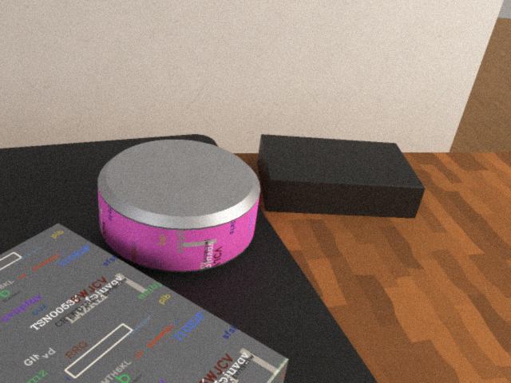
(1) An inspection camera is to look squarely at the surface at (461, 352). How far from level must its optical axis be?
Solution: 90 degrees
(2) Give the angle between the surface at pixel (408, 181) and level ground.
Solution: 0 degrees
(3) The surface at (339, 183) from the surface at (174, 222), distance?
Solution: 11.3 cm
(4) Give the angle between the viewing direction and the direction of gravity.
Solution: 57 degrees
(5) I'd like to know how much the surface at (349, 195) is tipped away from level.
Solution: 90 degrees
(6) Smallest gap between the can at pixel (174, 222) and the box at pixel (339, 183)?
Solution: 1.3 cm
